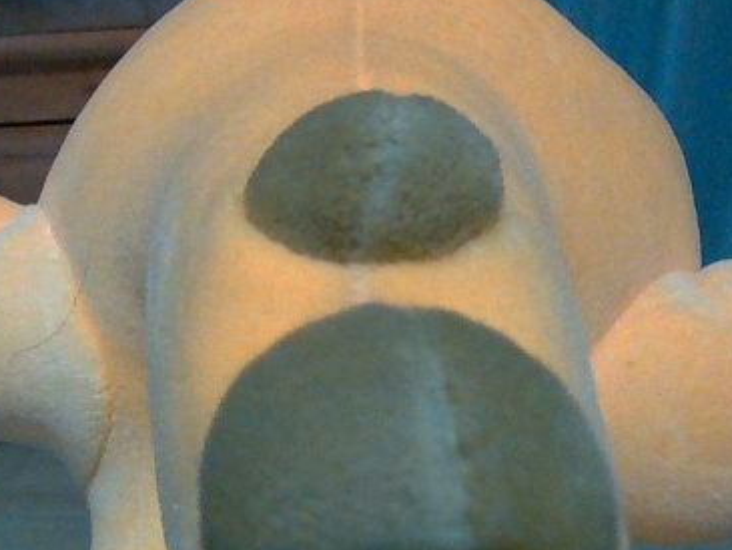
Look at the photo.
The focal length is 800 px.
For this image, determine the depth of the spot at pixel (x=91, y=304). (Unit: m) 0.118
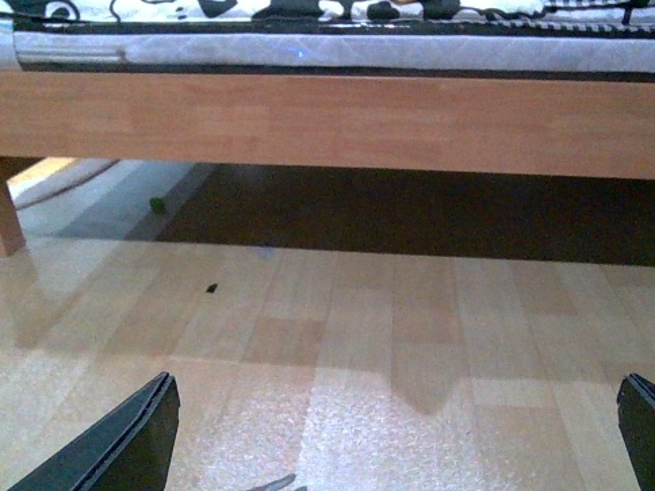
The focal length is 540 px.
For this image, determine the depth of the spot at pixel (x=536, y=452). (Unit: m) 0.728
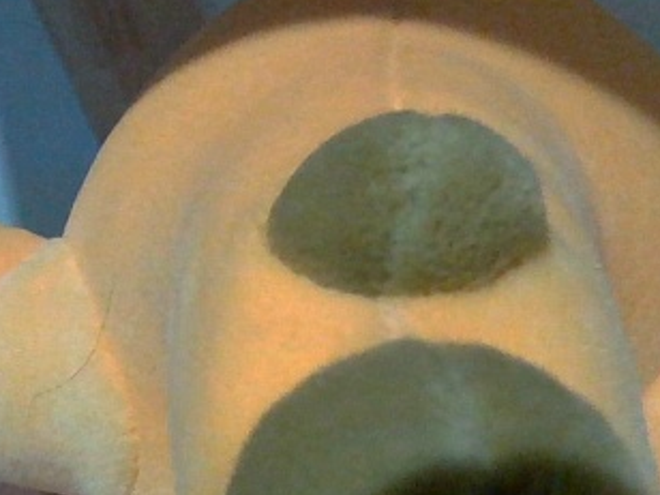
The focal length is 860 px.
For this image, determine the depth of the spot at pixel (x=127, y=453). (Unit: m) 0.117
